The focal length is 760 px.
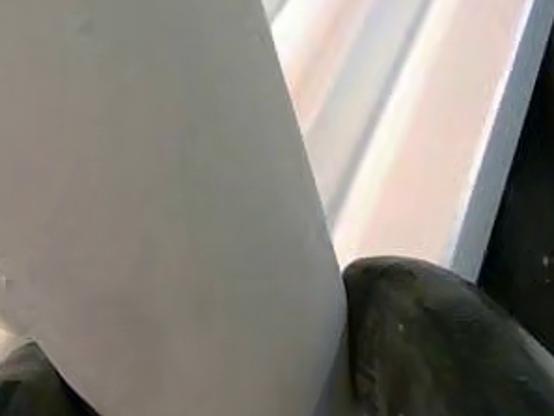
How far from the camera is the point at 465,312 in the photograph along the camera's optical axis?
0.252 feet

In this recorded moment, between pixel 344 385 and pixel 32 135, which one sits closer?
pixel 32 135

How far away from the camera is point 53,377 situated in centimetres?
7.3

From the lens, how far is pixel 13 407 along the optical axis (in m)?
0.066

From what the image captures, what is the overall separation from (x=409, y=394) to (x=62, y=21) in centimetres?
4.7

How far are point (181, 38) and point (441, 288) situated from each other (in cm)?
3.9

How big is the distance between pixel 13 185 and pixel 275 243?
2.5 centimetres

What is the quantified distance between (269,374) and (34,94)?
0.119ft

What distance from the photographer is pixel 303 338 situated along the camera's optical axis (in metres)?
0.077

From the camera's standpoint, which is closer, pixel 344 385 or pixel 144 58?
pixel 144 58

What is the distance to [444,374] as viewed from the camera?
7.1 cm

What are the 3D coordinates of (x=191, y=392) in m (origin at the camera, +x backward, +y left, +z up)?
(-0.073, 0.008, -0.018)

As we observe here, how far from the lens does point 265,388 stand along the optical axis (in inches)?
3.00

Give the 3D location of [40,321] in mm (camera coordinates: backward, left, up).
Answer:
(-68, 22, -11)

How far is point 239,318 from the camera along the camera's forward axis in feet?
0.231

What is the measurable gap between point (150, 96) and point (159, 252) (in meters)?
0.013

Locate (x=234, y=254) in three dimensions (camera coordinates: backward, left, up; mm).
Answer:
(-68, 4, -4)

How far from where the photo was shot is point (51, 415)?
2.69 inches

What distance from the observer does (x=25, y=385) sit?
0.070 m
